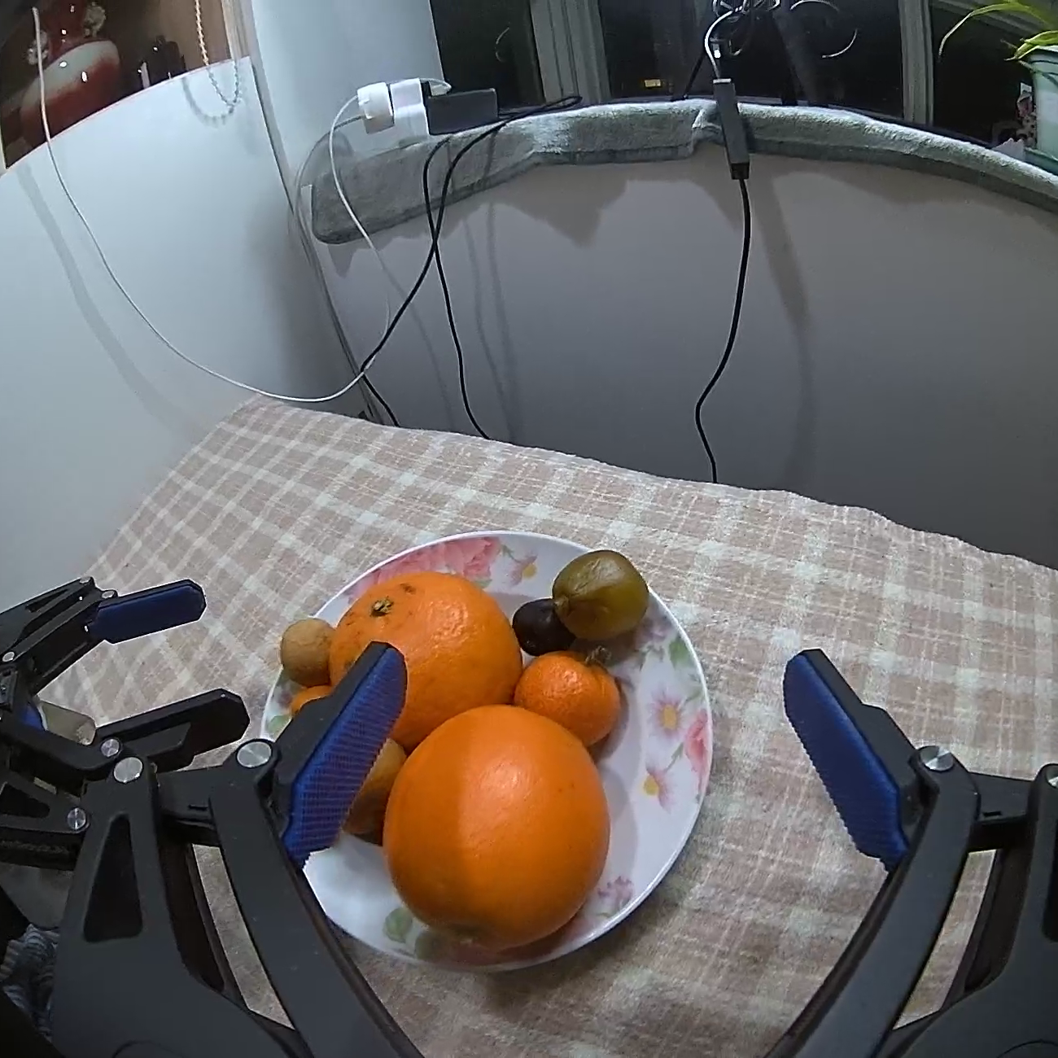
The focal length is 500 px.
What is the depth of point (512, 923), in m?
0.09
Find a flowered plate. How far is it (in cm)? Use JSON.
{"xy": [652, 762], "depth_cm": 15.4}
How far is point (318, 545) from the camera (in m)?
0.28
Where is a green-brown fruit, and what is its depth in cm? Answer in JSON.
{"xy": [602, 596], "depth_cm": 17.0}
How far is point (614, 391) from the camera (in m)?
0.45
